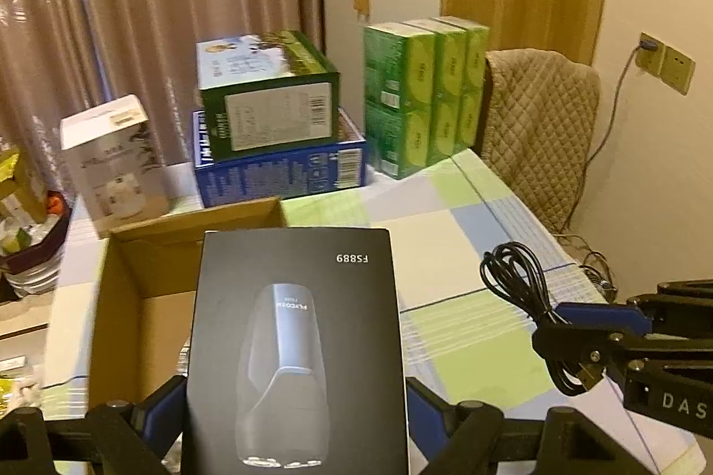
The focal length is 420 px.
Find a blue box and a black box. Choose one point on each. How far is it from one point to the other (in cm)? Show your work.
Blue box: pixel (299, 172), depth ≈ 65.8 cm
Black box: pixel (296, 378), depth ≈ 13.3 cm
Offset across the image ≈ 20.5 cm
Depth offset = 65.8 - 13.3 = 52.5 cm
Straight-line distance = sqrt(offset across the image^2 + depth offset^2) = sqrt(20.5^2 + 52.5^2) = 56.4 cm
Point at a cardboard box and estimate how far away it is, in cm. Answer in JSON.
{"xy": [268, 88], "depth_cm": 54.5}
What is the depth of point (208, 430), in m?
0.13
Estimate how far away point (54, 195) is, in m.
1.15
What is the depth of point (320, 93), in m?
0.57
